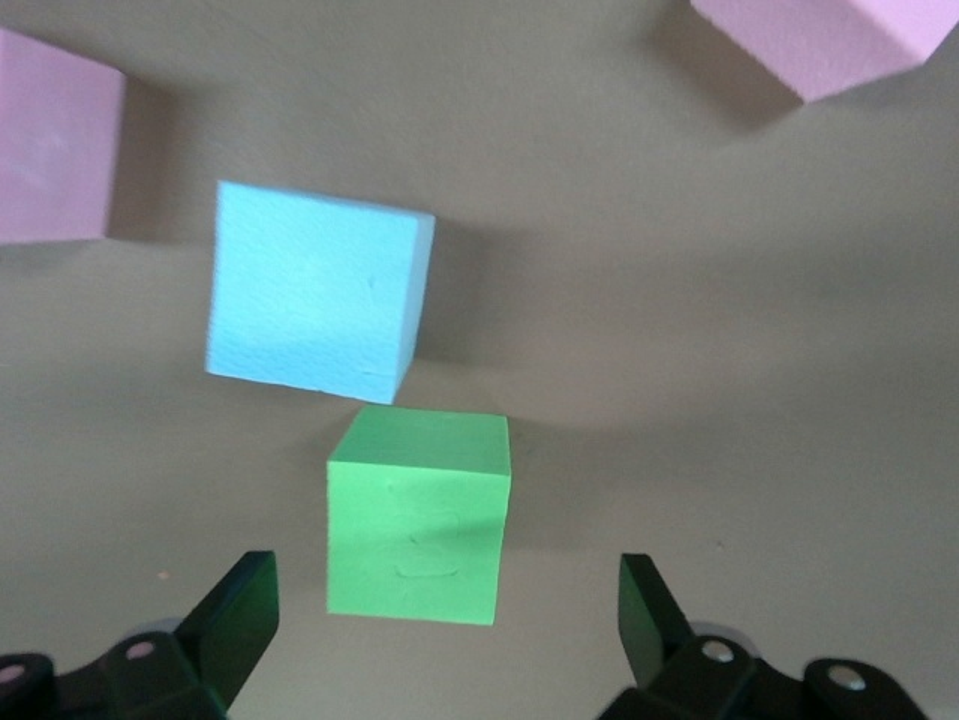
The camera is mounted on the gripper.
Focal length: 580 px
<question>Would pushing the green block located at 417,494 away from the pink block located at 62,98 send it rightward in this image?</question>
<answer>Yes.</answer>
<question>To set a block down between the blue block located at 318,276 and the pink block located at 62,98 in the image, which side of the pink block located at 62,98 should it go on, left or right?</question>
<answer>Right.</answer>
